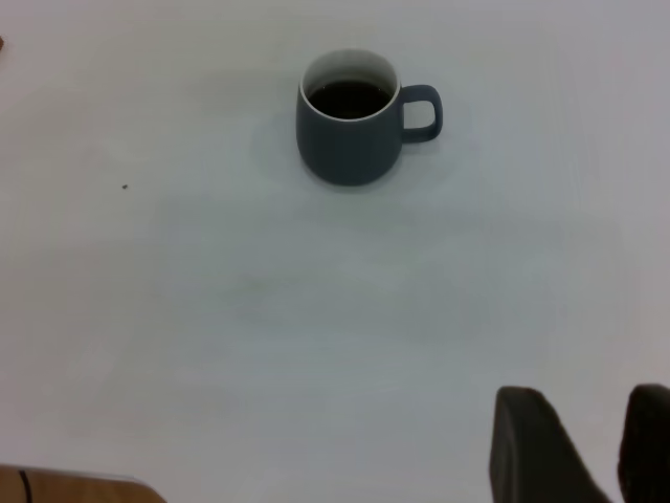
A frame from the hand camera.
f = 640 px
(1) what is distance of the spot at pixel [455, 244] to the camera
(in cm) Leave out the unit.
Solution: 54.7
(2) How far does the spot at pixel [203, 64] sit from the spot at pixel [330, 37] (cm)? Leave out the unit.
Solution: 13.5
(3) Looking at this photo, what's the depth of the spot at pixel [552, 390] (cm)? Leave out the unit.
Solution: 48.4
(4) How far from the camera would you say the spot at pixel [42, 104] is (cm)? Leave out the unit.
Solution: 62.3
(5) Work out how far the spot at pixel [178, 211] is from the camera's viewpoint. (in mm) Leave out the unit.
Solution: 563
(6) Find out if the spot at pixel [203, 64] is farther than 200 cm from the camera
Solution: No.
